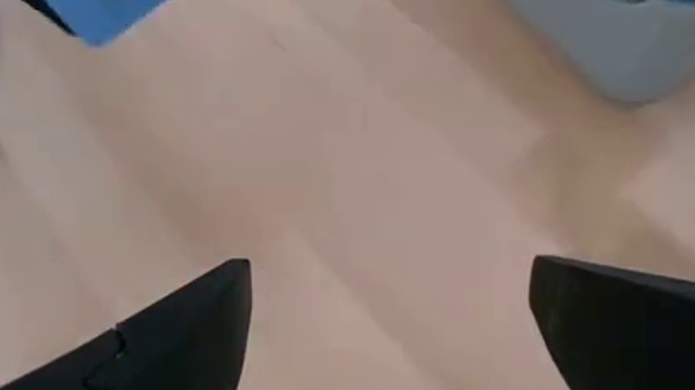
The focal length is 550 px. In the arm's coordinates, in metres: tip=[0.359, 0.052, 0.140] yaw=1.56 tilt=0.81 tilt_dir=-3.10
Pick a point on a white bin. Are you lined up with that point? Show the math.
White bin: pixel (640, 46)
Spot straight below the gripper: (389, 382)
Offset right in the picture ≈ 0.124 m
Offset up in the picture ≈ 0.149 m
Picture right, in the arm's axes = (cos(yaw), sin(yaw)) = (cos(1.56), sin(1.56)) = (0.011, 1.000)
Picture up, in the arm's axes = (-sin(yaw), cos(yaw)) = (-1.000, 0.011)
Move = offset right × picture right + offset up × picture up = 0.124 × (0.011, 1.000) + 0.149 × (-1.000, 0.011) = (-0.148, 0.126) m
Goal = tip + move = (0.359, 0.052) + (-0.148, 0.126) = (0.211, 0.178) m
Length of the move = √((-0.148)² + 0.126²) = 0.194 m
Lined up (within 0.02 m)? 0.194 ≥ 0.02, so no
